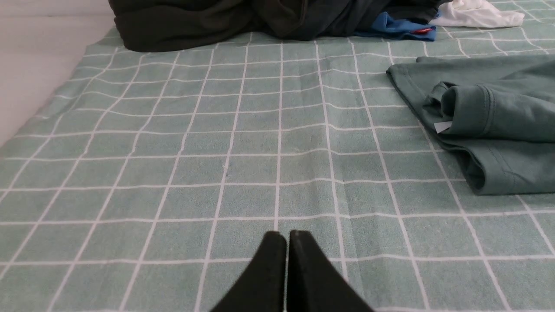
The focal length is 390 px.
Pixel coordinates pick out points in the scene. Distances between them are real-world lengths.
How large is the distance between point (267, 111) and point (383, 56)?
0.191 metres

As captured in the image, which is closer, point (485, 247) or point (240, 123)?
point (485, 247)

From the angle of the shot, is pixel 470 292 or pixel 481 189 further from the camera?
pixel 481 189

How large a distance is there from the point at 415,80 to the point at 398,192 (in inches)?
7.24

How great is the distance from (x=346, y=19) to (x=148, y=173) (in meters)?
0.357

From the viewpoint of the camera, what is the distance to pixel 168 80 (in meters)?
0.495

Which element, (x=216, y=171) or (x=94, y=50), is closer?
(x=216, y=171)

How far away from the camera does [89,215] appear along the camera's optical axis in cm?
31.5

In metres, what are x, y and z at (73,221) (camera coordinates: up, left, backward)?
(-0.048, 0.162, -0.311)

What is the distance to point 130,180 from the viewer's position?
13.62 inches

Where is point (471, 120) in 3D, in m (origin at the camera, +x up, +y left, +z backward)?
(0.032, -0.153, -0.314)

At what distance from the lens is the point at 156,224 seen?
30.4cm

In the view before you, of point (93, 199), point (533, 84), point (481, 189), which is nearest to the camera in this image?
point (481, 189)

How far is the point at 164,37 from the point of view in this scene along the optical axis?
553 millimetres

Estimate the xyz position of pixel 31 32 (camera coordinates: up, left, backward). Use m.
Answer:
(0.218, 0.420, -0.664)

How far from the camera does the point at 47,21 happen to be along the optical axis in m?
0.700

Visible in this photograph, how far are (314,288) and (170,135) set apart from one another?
1.115ft

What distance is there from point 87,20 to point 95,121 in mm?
373

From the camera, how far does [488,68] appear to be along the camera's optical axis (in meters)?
0.458

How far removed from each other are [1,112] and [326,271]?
1.645 feet

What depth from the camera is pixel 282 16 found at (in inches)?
21.44

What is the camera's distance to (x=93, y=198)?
33.0cm

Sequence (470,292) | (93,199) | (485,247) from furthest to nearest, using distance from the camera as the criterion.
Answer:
(93,199) → (485,247) → (470,292)
